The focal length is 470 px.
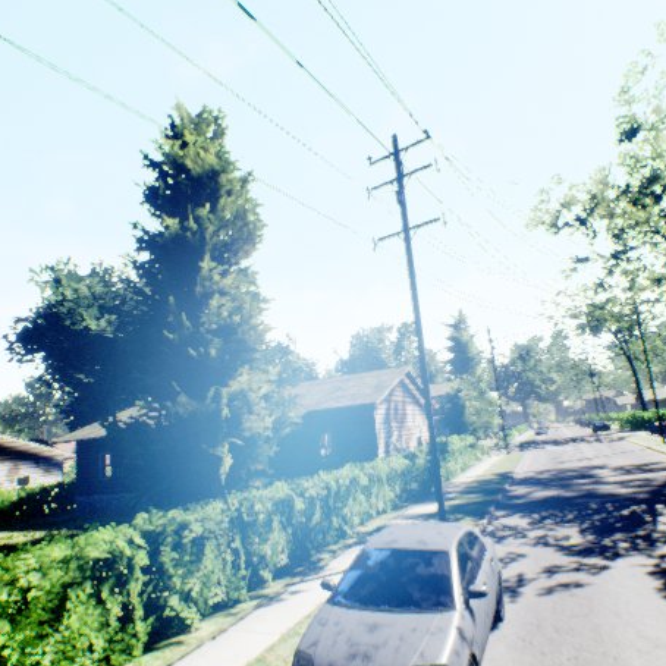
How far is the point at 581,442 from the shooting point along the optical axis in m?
49.3

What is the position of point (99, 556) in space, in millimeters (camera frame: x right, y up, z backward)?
(-3403, -3279, -6864)

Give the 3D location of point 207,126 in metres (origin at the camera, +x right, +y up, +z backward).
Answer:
(-6.46, 10.60, -24.99)

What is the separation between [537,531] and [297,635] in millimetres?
8389

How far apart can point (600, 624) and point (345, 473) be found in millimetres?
8789

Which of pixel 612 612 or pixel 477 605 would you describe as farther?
pixel 612 612

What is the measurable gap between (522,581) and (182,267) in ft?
60.0

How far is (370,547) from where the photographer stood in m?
6.63

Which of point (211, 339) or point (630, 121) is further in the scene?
point (630, 121)

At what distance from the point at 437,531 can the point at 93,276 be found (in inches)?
2068

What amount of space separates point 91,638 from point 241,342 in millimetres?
16051

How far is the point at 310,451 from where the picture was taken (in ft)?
76.1

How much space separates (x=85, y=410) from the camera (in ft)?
174

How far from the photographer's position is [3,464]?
32768 mm

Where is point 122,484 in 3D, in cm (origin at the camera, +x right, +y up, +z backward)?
(-1245, -908, -2803)

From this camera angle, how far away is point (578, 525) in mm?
12927

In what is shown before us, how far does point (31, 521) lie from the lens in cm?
2806

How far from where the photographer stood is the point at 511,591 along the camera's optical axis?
27.9ft

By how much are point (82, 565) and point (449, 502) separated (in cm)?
1507

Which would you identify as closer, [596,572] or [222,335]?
[596,572]

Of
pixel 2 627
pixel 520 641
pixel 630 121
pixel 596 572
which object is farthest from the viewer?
pixel 630 121

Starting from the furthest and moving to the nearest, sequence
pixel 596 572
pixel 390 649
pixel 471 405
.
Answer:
pixel 471 405 → pixel 596 572 → pixel 390 649

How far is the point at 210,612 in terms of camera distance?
361 inches
